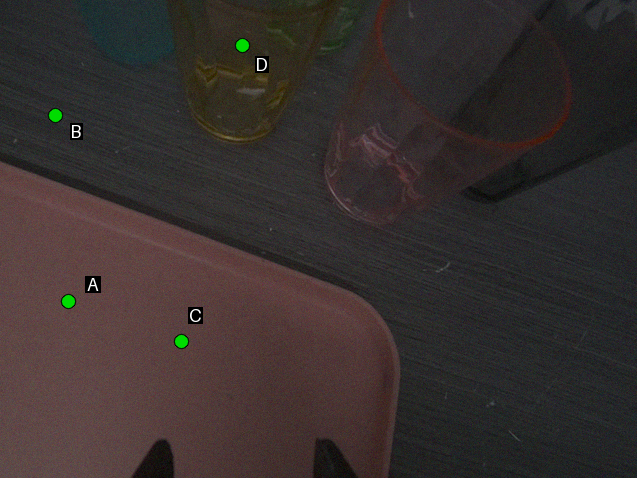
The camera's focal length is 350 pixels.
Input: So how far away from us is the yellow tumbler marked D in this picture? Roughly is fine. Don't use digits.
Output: Fifteen centimetres
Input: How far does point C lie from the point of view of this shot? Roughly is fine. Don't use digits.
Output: Sixteen centimetres
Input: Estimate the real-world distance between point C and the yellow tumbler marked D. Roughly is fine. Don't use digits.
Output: Thirteen centimetres
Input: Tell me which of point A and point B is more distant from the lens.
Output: Point B
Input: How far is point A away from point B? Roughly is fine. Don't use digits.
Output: Eleven centimetres
